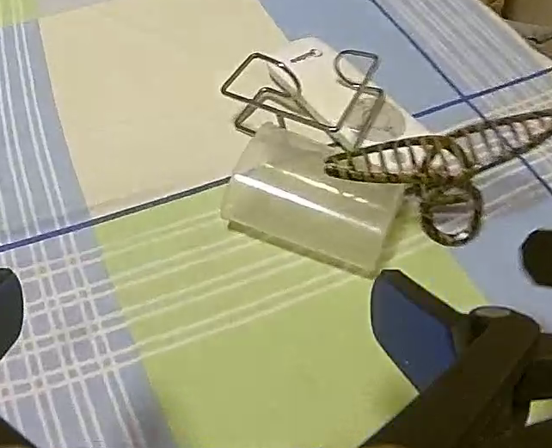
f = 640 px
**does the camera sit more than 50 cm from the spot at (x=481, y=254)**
no

